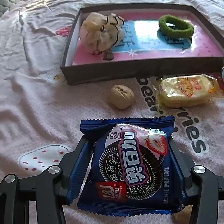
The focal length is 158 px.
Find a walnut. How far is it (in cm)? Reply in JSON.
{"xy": [120, 97], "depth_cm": 19.9}
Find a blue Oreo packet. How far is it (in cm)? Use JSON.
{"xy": [131, 168], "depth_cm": 9.1}
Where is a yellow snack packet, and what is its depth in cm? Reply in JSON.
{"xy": [184, 90], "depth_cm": 19.6}
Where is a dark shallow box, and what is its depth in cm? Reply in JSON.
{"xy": [144, 71], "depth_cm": 23.8}
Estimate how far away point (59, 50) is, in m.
0.290
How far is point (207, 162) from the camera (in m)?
0.151
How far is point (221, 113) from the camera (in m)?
0.193
